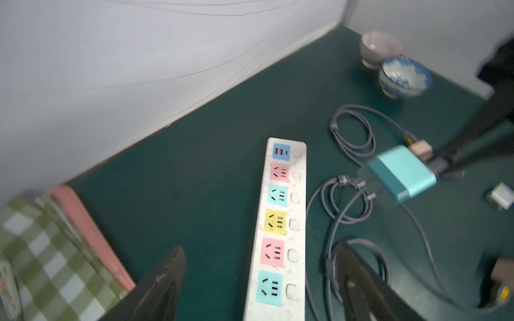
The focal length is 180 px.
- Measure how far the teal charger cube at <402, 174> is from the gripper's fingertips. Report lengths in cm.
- approx. 15.8 centimetres
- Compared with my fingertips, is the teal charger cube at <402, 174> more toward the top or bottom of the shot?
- top
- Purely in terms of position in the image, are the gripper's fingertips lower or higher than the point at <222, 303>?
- higher
